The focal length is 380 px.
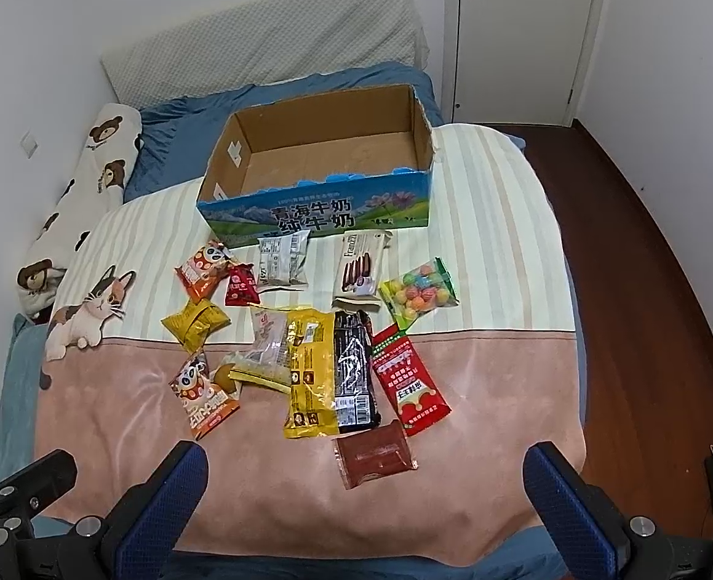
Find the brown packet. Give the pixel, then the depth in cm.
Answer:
(375, 453), 45.7 cm

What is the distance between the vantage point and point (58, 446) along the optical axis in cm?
50.3

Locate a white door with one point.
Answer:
(521, 16)

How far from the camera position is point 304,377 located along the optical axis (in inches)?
19.67

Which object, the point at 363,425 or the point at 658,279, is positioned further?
the point at 658,279

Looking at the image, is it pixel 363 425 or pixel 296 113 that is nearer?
pixel 363 425

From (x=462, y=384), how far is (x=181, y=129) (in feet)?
5.798

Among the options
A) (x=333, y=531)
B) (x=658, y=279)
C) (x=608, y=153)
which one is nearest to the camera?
(x=333, y=531)

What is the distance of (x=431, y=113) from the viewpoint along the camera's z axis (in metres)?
1.435

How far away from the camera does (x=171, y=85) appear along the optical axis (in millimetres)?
1643

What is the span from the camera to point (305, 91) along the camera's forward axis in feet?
5.367

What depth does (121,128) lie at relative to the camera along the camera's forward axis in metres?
1.465

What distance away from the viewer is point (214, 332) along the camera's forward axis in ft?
1.948

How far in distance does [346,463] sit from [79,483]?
493 millimetres

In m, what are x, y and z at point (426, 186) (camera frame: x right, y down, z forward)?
(0.099, -0.151, 0.534)

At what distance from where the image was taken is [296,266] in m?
0.602

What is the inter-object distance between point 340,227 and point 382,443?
13.35 inches

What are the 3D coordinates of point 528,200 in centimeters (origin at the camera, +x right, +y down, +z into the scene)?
(29.5, -16.4, 60.7)

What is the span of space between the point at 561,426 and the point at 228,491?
0.484 metres
